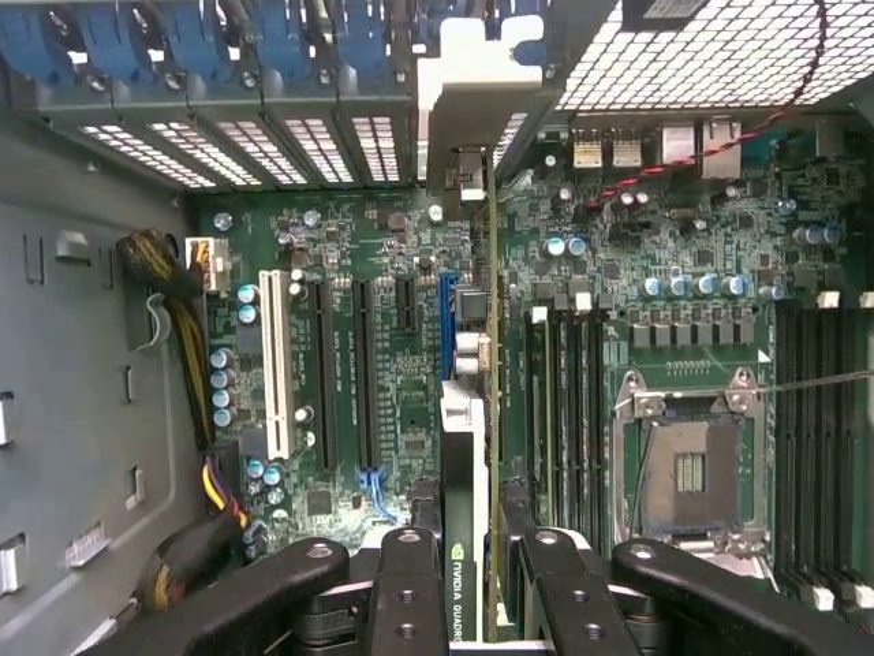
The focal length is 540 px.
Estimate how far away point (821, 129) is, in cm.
23.4
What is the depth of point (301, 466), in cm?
25.9
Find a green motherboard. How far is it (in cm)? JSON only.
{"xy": [369, 246], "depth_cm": 25.6}
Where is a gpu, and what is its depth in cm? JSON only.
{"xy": [464, 574], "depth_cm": 12.9}
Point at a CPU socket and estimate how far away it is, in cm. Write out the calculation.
Location: (690, 472)
Edges: (612, 461), (765, 457)
Span in pixels = √((765 − 612)² + (461 − 457)²) = 153 px
Physical span ≈ 7.8 cm
Depth = focal length × physical span ÷ span in pixels = 540 × 7.8 ÷ 153 = 27.5 cm
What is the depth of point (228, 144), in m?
0.179
